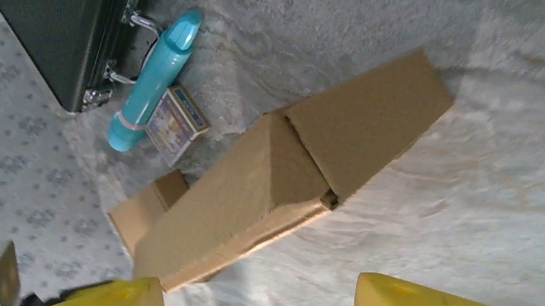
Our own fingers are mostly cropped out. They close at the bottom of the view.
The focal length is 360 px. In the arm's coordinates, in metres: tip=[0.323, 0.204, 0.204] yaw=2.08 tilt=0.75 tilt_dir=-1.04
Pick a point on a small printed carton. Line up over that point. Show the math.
Small printed carton: pixel (174, 124)
Going straight down, the gripper lands at: (462, 114)
Error right in the picture ≈ -0.271 m
Error up in the picture ≈ -0.063 m
Picture right, in the arm's axes = (cos(yaw), sin(yaw)) = (cos(2.08), sin(2.08)) = (-0.487, 0.873)
Picture up, in the arm's axes = (-sin(yaw), cos(yaw)) = (-0.873, -0.487)
Move = error right × picture right + error up × picture up = -0.271 × (-0.487, 0.873) + (-0.063) × (-0.873, -0.487) = (0.187, -0.206) m
Goal = tip + move = (0.323, 0.204) + (0.187, -0.206) = (0.510, -0.002) m
Length of the move = √(0.187² + (-0.206)²) = 0.278 m
Already lined up (within 0.02 m)? 0.278 ≥ 0.02, so no
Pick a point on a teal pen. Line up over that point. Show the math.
Teal pen: pixel (155, 80)
Going straight down, the gripper lands at: (462, 114)
Error right in the picture ≈ -0.277 m
Error up in the picture ≈ -0.012 m (measured parallel to the ground, though from here the point appears above the landing spot)
Picture right, in the arm's axes = (cos(yaw), sin(yaw)) = (cos(2.08), sin(2.08)) = (-0.487, 0.873)
Picture up, in the arm's axes = (-sin(yaw), cos(yaw)) = (-0.873, -0.487)
Move = error right × picture right + error up × picture up = -0.277 × (-0.487, 0.873) + (-0.012) × (-0.873, -0.487) = (0.145, -0.236) m
Goal = tip + move = (0.323, 0.204) + (0.145, -0.236) = (0.468, -0.032) m
Length of the move = √(0.145² + (-0.236)²) = 0.277 m
Already lined up (within 0.02 m)? 0.277 ≥ 0.02, so no
